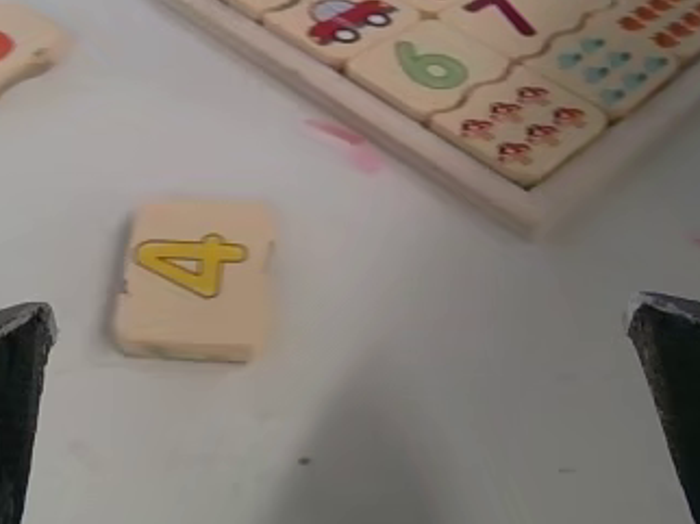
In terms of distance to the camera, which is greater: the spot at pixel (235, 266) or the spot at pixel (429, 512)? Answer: the spot at pixel (235, 266)
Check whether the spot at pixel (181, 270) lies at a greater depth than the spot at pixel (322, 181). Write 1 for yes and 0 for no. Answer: 0
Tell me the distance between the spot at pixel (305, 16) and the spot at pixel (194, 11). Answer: 3.2 cm
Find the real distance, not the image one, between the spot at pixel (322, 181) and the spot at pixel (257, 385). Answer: 6.0 cm
